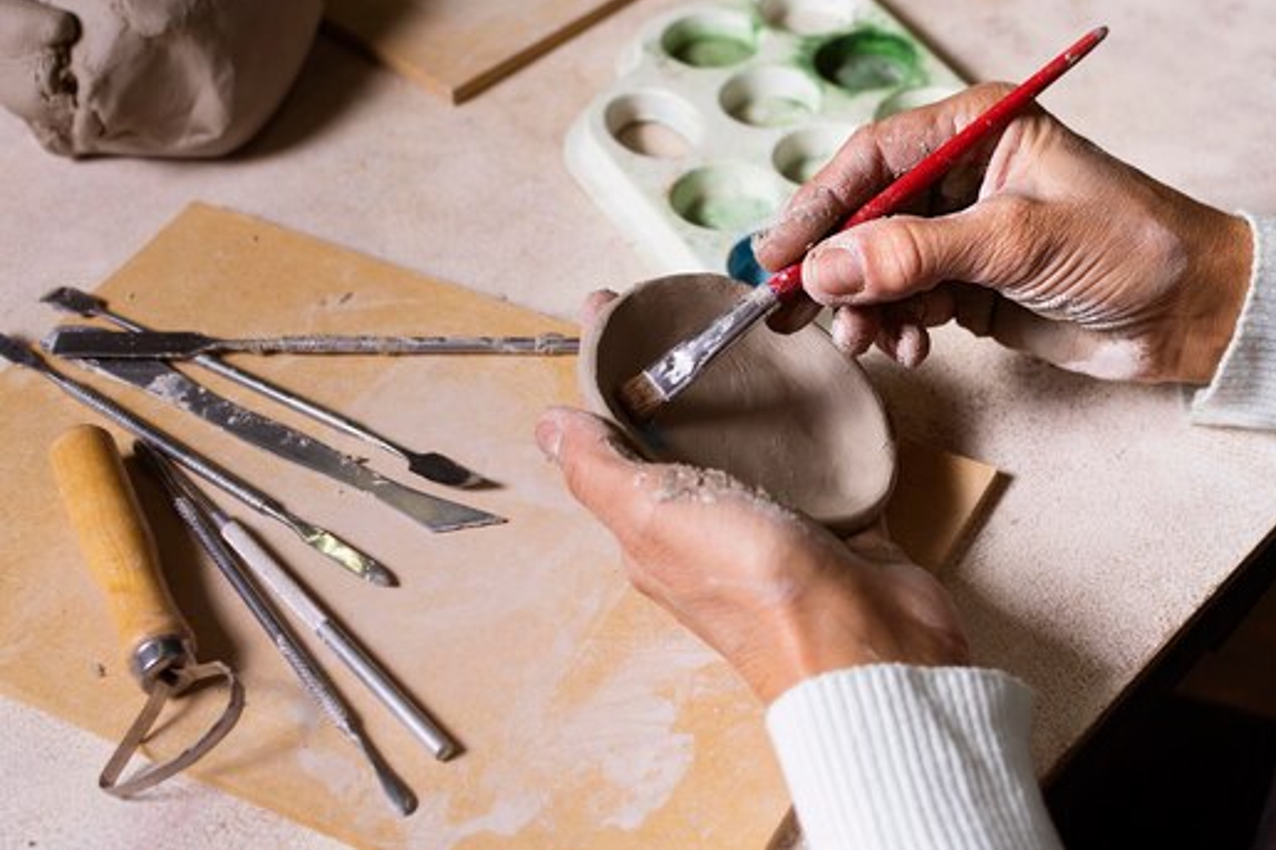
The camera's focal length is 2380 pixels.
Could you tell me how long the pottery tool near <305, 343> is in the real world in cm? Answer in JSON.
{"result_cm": 17.9}
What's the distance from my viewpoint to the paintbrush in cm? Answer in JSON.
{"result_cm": 74.3}
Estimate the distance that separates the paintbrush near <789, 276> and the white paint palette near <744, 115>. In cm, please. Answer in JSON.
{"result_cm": 18.1}
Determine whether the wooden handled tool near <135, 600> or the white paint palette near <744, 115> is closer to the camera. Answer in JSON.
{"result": "wooden handled tool"}
